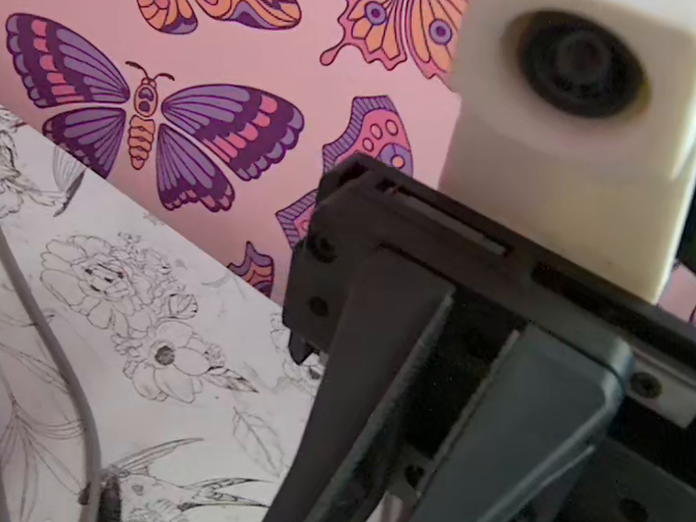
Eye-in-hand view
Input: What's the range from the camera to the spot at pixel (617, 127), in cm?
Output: roughly 10.2cm
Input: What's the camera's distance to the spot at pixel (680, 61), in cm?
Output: roughly 8.8cm
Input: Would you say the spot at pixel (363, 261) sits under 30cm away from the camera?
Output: yes
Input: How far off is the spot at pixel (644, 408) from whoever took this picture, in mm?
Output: roughly 152mm
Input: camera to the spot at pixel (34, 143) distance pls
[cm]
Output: roughly 64.1cm
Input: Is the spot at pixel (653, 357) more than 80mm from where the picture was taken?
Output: yes
